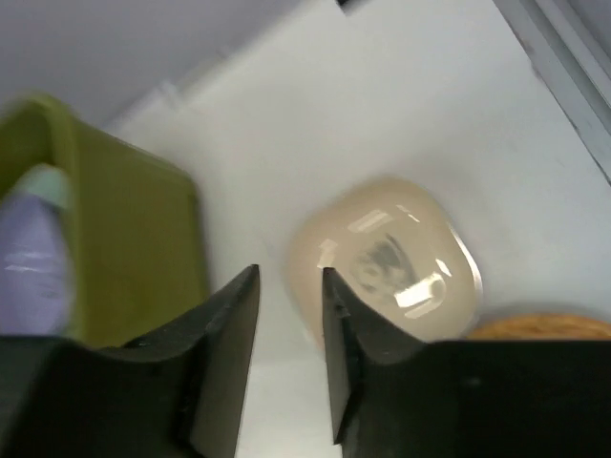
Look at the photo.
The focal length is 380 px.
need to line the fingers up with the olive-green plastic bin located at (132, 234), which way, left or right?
left
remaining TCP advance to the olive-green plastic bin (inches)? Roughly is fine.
~5 inches
